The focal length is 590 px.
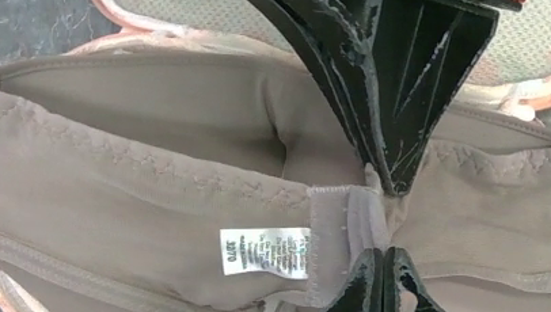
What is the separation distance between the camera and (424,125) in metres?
0.222

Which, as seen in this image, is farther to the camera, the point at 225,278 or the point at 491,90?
the point at 491,90

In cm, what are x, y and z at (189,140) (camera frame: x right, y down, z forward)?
(-3.7, -0.7, 28.1)

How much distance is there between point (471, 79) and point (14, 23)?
26.4cm

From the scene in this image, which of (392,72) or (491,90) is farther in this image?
(491,90)

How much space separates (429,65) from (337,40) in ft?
0.149

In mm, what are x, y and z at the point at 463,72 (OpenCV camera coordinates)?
(70, -31, 212)

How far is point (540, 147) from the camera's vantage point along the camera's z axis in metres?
0.232

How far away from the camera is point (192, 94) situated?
28.4 centimetres

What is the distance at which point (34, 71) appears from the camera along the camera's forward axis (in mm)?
286

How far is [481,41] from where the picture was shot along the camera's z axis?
20.5cm

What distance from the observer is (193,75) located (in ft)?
0.937

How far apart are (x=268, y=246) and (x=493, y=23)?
0.114 meters

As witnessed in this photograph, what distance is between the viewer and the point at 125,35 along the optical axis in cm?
32.4

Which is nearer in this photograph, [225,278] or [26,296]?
[225,278]

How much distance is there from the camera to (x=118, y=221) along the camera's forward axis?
0.247 meters

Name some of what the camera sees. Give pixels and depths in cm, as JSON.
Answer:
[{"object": "bra", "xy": [147, 187], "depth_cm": 23.8}]

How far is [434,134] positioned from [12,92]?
18.5 centimetres
